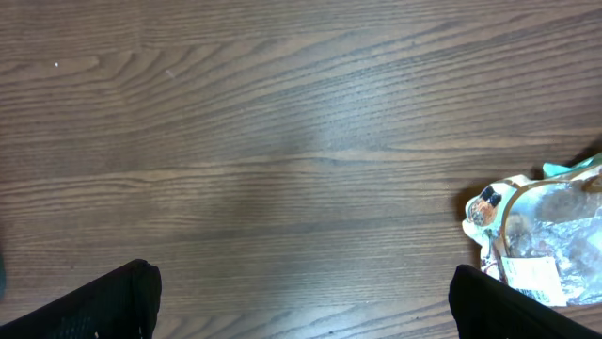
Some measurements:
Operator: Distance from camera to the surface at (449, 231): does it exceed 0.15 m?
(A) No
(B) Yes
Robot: (B) Yes
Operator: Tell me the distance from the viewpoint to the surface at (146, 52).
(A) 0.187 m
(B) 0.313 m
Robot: (B) 0.313 m
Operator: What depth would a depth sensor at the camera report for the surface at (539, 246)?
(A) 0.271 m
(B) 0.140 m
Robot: (A) 0.271 m
